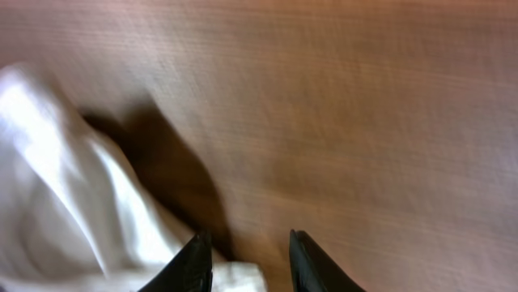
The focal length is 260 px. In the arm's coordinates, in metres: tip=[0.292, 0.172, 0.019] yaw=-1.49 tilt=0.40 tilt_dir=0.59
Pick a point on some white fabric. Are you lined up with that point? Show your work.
White fabric: pixel (92, 238)
Where the gripper would land: (269, 213)
Offset right in the image ≈ -0.091 m
Offset up in the image ≈ -0.018 m
Image right, in the arm's axes = (cos(yaw), sin(yaw)) = (cos(-1.49), sin(-1.49)) = (0.081, -0.997)
Image up, in the arm's axes = (-sin(yaw), cos(yaw)) = (0.997, 0.081)
Move = offset right × image right + offset up × image up = -0.091 × (0.081, -0.997) + (-0.018) × (0.997, 0.081) = (-0.025, 0.089) m
Target = tip + move = (0.292, 0.172) + (-0.025, 0.089) = (0.267, 0.261) m
Length of the move = √((-0.025)² + 0.089²) = 0.092 m
Lined up (within 0.02 m)? 0.092 ≥ 0.02, so no
